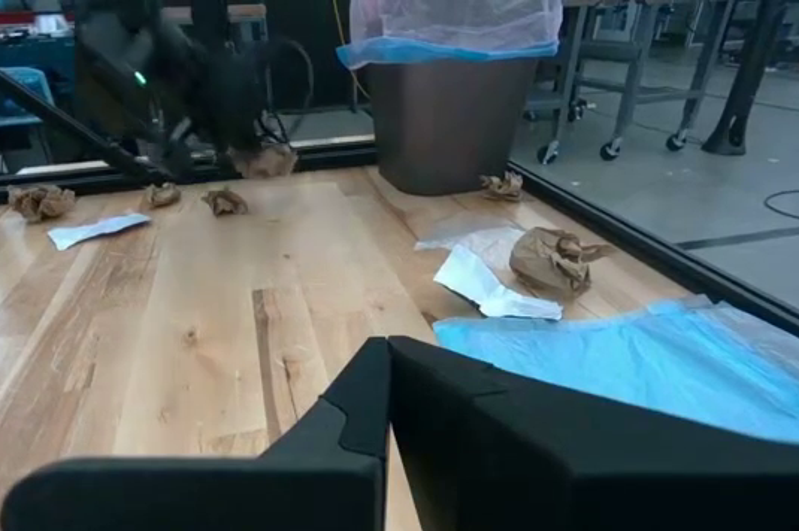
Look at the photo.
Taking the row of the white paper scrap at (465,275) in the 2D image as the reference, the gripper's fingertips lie below it.
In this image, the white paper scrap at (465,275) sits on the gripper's right.
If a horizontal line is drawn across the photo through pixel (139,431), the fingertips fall above it.
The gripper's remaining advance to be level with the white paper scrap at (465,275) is 29.4 cm.
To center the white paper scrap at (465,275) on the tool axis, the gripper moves 9.7 cm to the right and 9.3 cm down.
